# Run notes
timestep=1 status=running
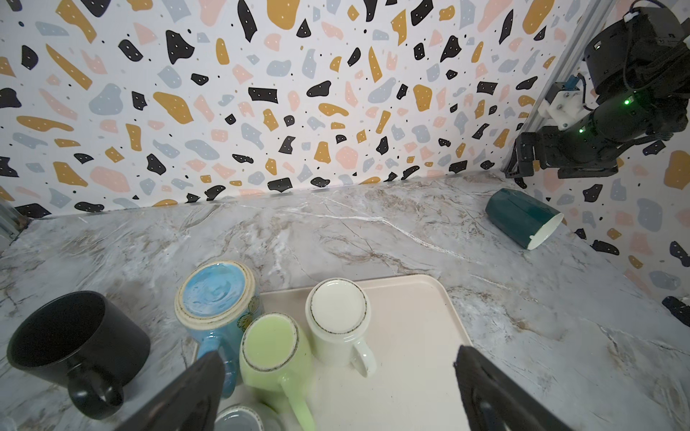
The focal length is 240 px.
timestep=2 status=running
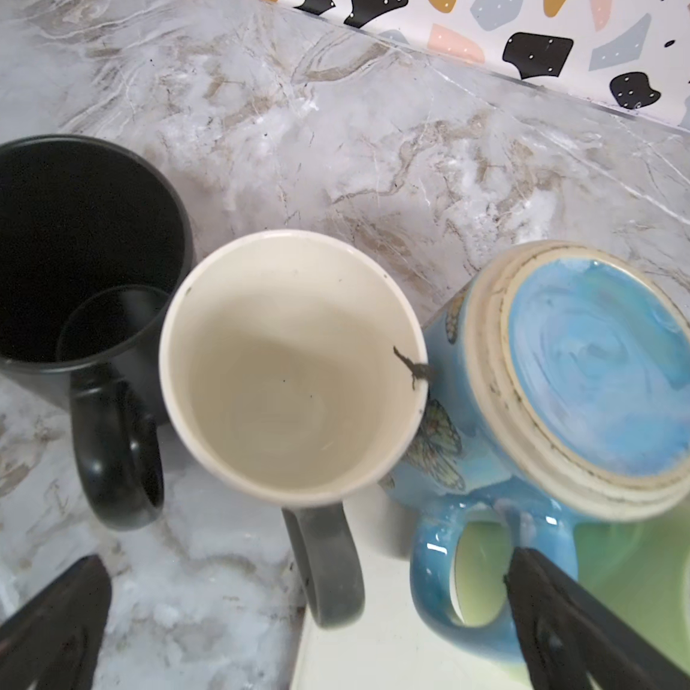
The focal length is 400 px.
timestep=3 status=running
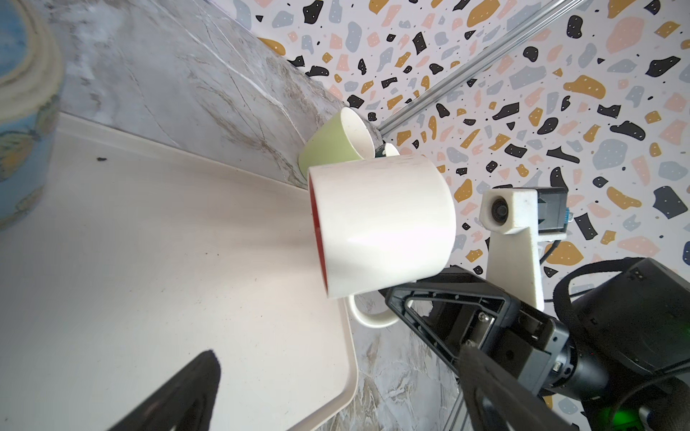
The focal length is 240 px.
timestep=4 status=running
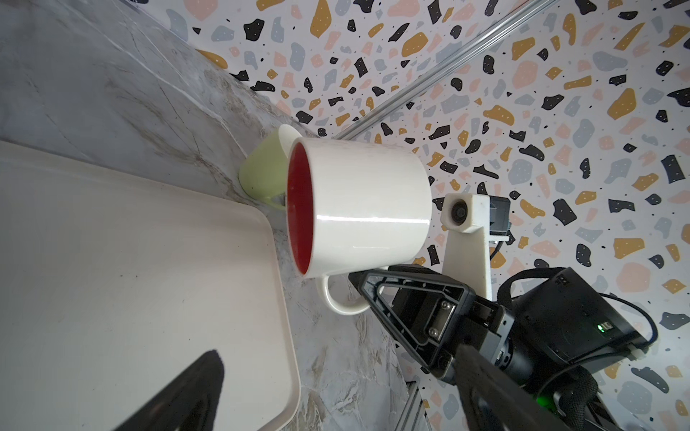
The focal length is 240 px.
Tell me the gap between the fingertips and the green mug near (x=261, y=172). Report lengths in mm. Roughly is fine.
Roughly 306 mm.
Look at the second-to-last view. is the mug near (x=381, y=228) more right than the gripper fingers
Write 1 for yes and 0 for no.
1
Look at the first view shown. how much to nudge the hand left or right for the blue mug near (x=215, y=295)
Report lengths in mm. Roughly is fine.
About 136 mm left, I think.
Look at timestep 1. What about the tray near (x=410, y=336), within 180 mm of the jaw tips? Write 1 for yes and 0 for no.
0
